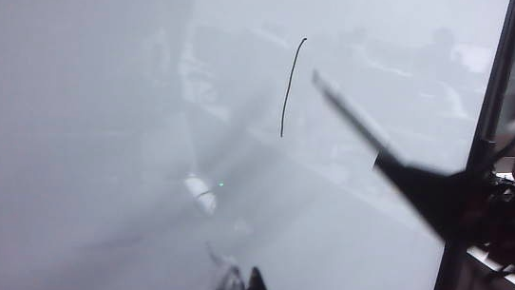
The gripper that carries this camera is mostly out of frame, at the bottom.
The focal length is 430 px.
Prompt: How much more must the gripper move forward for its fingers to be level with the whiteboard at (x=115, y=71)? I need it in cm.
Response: about 24 centimeters

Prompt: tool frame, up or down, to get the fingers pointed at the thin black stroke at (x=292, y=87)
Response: down

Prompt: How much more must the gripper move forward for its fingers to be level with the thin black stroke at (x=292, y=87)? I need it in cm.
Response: about 32 centimeters

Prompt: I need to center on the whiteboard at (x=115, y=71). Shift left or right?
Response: left

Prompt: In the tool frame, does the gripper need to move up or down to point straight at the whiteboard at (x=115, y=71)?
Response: down

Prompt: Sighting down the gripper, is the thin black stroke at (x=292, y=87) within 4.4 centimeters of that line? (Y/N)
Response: N

